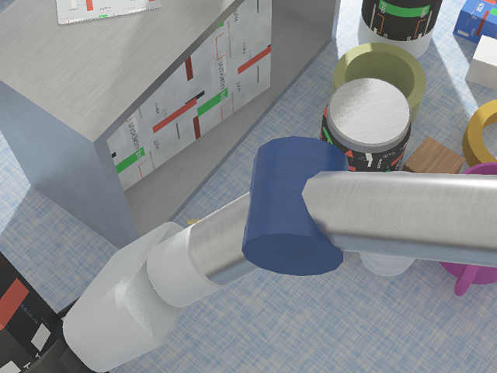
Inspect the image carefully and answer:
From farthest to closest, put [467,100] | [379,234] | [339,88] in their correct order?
[467,100]
[339,88]
[379,234]

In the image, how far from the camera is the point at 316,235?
40.6 cm

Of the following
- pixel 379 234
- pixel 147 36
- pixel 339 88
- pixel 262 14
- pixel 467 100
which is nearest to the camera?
pixel 379 234

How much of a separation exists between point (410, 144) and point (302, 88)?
140 millimetres

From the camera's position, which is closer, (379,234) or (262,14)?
(379,234)

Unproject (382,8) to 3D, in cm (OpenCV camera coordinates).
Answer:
(14.7, -19.4, 79.4)

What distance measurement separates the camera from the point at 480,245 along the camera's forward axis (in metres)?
0.347

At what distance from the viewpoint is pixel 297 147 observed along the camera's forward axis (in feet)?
1.414

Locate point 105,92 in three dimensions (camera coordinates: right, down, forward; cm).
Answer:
(-11.2, -7.4, 56.6)

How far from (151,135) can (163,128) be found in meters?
0.016

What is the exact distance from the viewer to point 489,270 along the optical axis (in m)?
0.690

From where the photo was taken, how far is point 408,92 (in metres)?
0.818

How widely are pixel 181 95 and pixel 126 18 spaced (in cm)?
12.6

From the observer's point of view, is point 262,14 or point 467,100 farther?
point 467,100

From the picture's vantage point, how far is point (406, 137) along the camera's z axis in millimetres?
663

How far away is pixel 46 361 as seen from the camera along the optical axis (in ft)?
1.545

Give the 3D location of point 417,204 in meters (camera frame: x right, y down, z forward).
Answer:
(0.085, 0.009, 0.367)

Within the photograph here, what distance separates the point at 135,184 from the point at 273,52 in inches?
9.15

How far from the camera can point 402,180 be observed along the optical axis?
38.2cm

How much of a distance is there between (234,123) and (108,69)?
249 mm

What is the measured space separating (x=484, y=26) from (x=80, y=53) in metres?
0.491

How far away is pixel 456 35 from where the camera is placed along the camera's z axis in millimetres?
879
